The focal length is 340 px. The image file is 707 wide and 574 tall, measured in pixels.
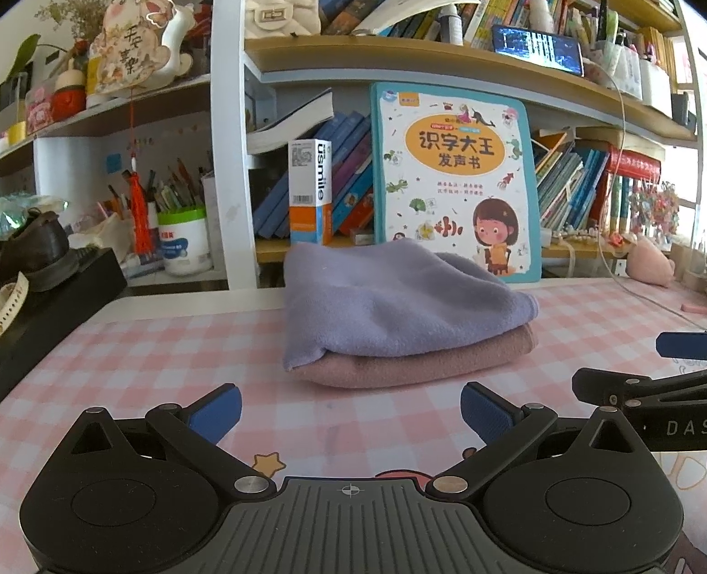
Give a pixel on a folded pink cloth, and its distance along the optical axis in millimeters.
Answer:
[419, 360], 229 millimeters

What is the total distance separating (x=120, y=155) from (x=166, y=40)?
1.390 ft

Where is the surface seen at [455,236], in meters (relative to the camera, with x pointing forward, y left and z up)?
(0.429, -0.133, 0.067)

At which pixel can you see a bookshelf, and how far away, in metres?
(442,77), 0.465 metres

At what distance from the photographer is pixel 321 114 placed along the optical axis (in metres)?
0.406

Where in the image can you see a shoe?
[38, 258]

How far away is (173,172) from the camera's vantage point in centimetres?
58.2

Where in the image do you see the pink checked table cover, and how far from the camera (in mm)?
(170,353), 278 mm

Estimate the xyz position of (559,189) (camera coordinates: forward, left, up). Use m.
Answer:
(0.505, -0.363, 0.176)

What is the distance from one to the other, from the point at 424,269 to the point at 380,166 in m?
0.198

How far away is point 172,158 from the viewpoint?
62.1 centimetres

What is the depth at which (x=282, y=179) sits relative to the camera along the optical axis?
47.3 centimetres

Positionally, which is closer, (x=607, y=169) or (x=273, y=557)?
(x=273, y=557)

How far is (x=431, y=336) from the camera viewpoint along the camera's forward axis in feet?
0.729

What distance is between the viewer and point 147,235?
0.422m

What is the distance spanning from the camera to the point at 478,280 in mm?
253

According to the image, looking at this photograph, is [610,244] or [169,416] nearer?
[169,416]

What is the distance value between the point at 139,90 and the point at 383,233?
0.414 m

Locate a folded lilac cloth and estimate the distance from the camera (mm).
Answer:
(392, 304), 239 mm

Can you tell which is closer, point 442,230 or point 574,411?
point 574,411

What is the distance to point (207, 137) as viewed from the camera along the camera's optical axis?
0.618 m

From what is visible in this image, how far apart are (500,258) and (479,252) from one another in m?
0.033
